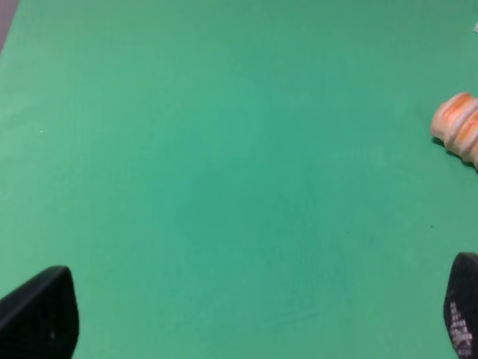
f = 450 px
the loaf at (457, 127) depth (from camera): 0.402 m.
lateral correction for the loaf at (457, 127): Right.
